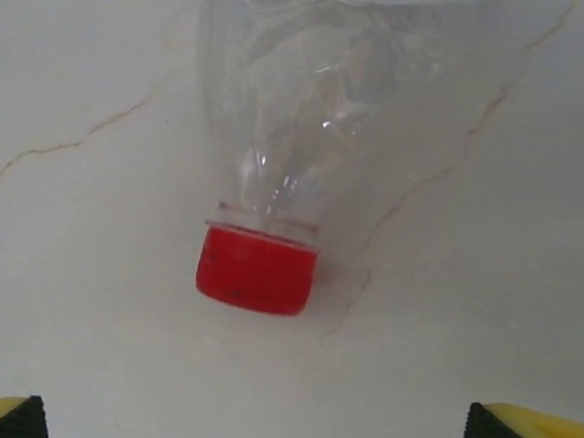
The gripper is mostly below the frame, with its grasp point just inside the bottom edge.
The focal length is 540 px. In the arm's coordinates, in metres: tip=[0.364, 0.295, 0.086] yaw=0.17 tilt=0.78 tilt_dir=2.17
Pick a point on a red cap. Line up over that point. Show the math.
Red cap: at (249, 270)
Where the gripper would land: (346, 403)
Offset right in the image ~ -0.015 m
Offset up in the image ~ 0.034 m
Image right, in the arm's axes = (cos(yaw), sin(yaw)) = (cos(0.17), sin(0.17)) = (0.986, 0.169)
Image up, in the arm's axes = (-sin(yaw), cos(yaw)) = (-0.169, 0.986)
Move = offset right * image right + offset up * image up = -0.015 * (0.986, 0.169) + 0.034 * (-0.169, 0.986) = (-0.021, 0.031) m
Target = tip + move = (0.364, 0.295) + (-0.021, 0.031) = (0.343, 0.326) m
Distance to move = sqrt((-0.021)**2 + 0.031**2) = 0.037 m
Lined up before the move (within 0.02 m)? 0.037 >= 0.02, so no
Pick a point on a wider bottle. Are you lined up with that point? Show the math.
Wider bottle: at (304, 55)
Where the gripper would land: (346, 403)
Offset right in the image ~ 0.000 m
Offset up in the image ~ 0.092 m
Image right, in the arm's axes = (cos(yaw), sin(yaw)) = (cos(0.17), sin(0.17)) = (0.986, 0.169)
Image up, in the arm's axes = (-sin(yaw), cos(yaw)) = (-0.169, 0.986)
Move = offset right * image right + offset up * image up = 0.000 * (0.986, 0.169) + 0.092 * (-0.169, 0.986) = (-0.016, 0.091) m
Target = tip + move = (0.364, 0.295) + (-0.016, 0.091) = (0.348, 0.386) m
Distance to move = sqrt((-0.016)**2 + 0.091**2) = 0.092 m
Lined up (within 0.02 m)? 0.092 >= 0.02, so no
